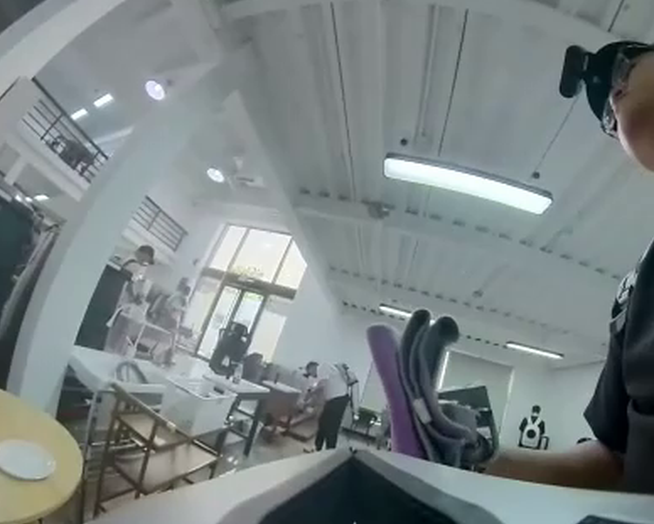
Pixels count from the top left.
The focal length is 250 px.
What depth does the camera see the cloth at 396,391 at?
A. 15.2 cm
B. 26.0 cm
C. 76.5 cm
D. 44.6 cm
A. 15.2 cm
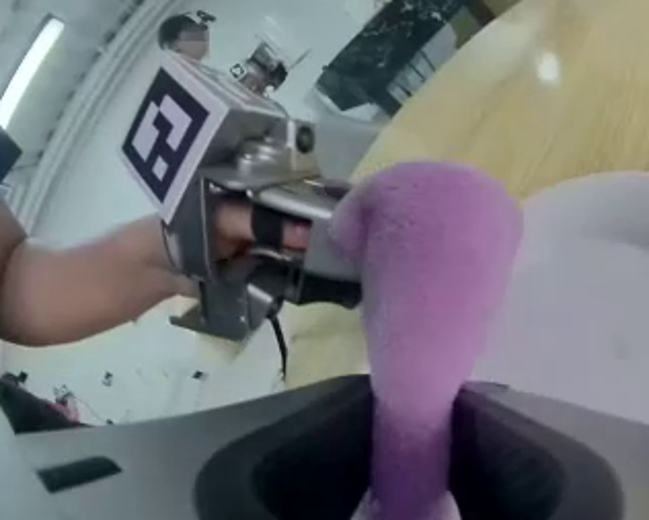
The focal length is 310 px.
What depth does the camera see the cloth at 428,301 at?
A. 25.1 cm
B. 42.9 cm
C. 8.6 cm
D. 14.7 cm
C. 8.6 cm
